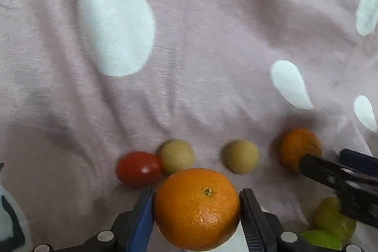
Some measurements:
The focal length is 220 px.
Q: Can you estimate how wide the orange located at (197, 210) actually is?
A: approximately 0.041m
